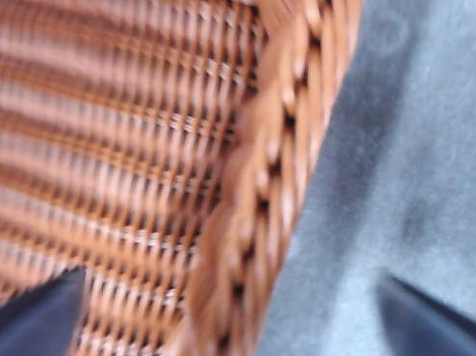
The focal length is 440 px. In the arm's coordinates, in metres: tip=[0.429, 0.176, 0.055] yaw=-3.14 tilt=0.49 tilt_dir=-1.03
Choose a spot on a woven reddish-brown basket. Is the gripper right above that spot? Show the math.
Woven reddish-brown basket: at (126, 114)
Spot straight below the gripper: (238, 276)
Error right in the image ≈ -0.055 m
Error up in the image ≈ 0.058 m
Image right, in the arm's axes = (cos(yaw), sin(yaw)) = (cos(-3.14), sin(-3.14)) = (-1.000, -0.002)
Image up, in the arm's axes = (-sin(yaw), cos(yaw)) = (0.002, -1.000)
Move = error right * image right + error up * image up = -0.055 * (-1.000, -0.002) + 0.058 * (0.002, -1.000) = (0.055, -0.058) m
Goal = tip + move = (0.429, 0.176) + (0.055, -0.058) = (0.484, 0.118) m
Length of the move = sqrt(0.055^2 + (-0.058)^2) = 0.080 m
Lined up (within 0.02 m)? 0.080 >= 0.02, so no
